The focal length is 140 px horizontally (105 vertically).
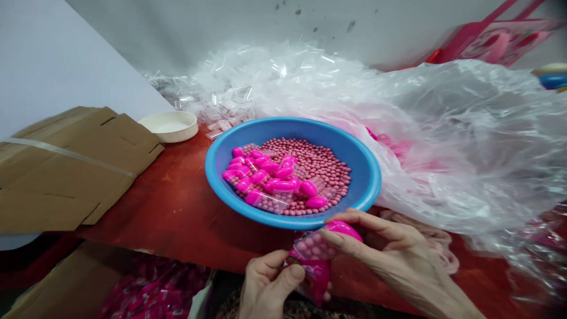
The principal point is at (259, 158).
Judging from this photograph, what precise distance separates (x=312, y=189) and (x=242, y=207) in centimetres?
13.8

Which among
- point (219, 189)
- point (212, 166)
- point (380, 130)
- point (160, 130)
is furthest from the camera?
point (160, 130)

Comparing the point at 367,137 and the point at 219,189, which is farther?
the point at 367,137

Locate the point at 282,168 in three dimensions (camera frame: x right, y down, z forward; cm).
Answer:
(4.7, 2.9, 29.1)

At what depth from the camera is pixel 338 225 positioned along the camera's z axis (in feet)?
0.492

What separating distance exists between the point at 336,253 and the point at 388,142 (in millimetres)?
403

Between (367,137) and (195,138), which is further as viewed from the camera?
(195,138)

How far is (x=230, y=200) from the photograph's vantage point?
0.215 meters

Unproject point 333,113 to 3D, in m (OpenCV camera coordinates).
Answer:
(0.180, -0.144, 0.340)

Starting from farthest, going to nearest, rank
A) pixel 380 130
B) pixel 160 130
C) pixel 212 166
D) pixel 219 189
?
pixel 160 130, pixel 380 130, pixel 212 166, pixel 219 189

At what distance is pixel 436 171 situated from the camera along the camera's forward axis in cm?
26.6

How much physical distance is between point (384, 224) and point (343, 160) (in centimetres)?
22.5

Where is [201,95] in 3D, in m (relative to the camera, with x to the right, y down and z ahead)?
(-0.238, -0.340, 0.565)

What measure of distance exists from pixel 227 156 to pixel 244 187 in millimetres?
123

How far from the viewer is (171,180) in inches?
14.39

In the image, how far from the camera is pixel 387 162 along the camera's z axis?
265 millimetres

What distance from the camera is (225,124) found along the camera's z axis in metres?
0.507

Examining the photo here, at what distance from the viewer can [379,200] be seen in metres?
0.276

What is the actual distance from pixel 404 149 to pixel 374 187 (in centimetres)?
22.6

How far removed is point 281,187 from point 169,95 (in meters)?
0.681

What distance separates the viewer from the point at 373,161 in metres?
0.266

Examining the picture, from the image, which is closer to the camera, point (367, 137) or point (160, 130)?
point (367, 137)

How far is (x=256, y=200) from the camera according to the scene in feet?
0.798
